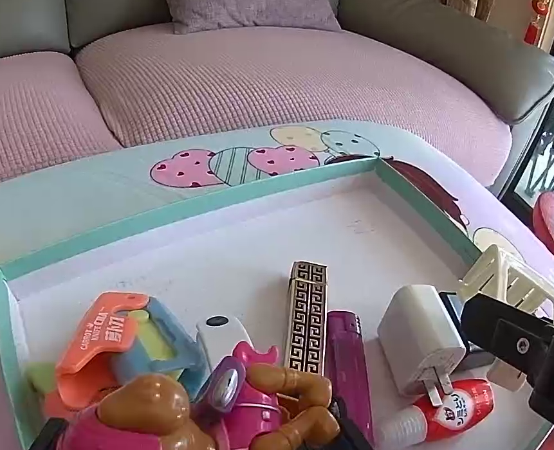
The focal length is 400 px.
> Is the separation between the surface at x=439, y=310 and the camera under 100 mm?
no
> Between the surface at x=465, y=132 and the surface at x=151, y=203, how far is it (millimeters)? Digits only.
613
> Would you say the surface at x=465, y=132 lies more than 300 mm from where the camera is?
yes
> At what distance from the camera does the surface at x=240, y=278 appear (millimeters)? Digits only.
234
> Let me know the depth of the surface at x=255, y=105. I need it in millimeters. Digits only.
473
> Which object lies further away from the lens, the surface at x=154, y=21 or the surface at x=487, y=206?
surface at x=154, y=21
